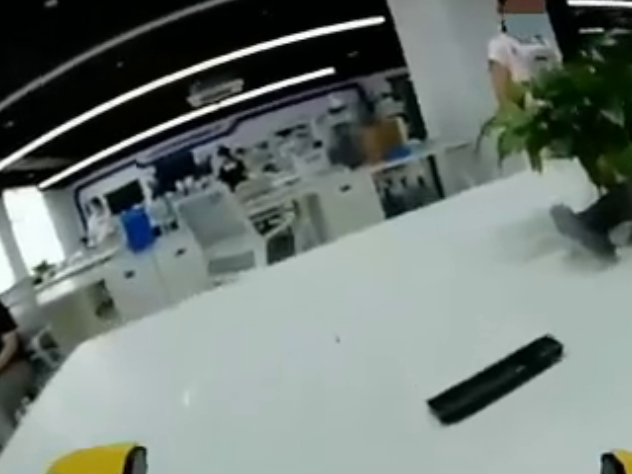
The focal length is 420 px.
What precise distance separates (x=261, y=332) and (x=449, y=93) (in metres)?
3.022

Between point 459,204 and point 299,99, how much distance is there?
178.40 inches

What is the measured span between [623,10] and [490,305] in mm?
5226

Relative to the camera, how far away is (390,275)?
0.752 m

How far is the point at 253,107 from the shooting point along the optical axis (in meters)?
5.169

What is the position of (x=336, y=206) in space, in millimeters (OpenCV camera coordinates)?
(140, -207, 2841)

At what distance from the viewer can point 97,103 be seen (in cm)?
406.5

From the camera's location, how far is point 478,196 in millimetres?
1067

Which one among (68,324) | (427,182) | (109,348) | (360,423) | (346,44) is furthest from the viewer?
(346,44)

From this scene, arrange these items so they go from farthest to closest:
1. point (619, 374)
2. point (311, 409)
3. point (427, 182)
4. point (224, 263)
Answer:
point (427, 182) > point (224, 263) > point (311, 409) > point (619, 374)

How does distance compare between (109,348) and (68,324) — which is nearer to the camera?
(109,348)

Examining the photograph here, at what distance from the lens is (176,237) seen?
2943 mm

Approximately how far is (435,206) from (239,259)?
1.278m

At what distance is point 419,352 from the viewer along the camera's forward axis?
0.472 meters

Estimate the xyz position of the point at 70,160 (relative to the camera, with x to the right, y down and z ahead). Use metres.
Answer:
(-3.421, -1.032, 4.967)

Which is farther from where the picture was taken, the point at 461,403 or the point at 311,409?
the point at 311,409

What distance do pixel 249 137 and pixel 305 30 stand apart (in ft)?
5.026

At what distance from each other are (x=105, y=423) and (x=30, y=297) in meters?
2.192

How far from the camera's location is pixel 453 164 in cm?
323.7

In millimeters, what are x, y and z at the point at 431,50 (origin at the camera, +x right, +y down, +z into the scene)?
(920, -1570, 3145)

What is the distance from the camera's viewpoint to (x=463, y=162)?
311.2cm

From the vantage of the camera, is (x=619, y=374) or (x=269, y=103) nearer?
(x=619, y=374)

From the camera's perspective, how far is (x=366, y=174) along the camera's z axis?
279.9 cm
